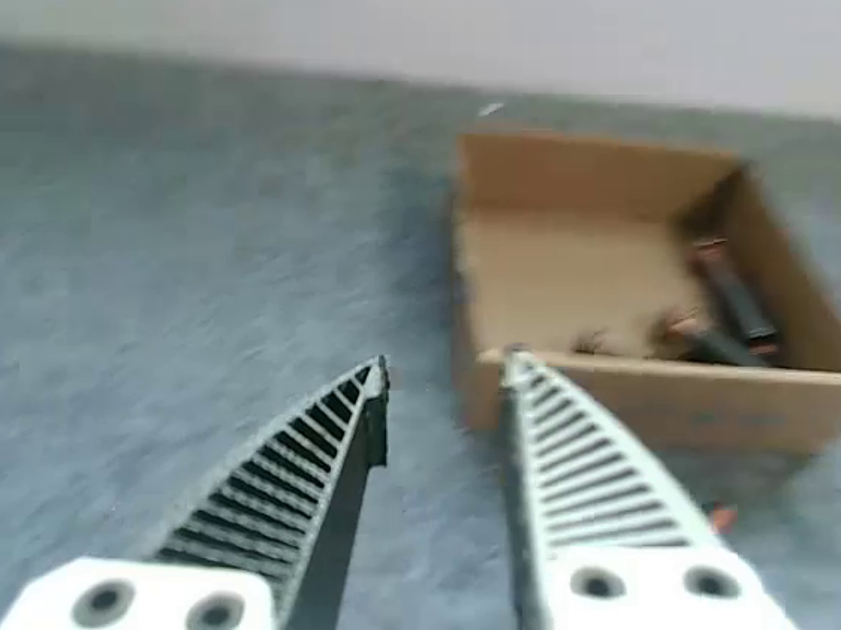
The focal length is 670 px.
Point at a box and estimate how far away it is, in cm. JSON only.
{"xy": [570, 225], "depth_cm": 37.1}
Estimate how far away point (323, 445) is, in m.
0.108
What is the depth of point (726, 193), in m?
0.363
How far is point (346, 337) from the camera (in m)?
0.303
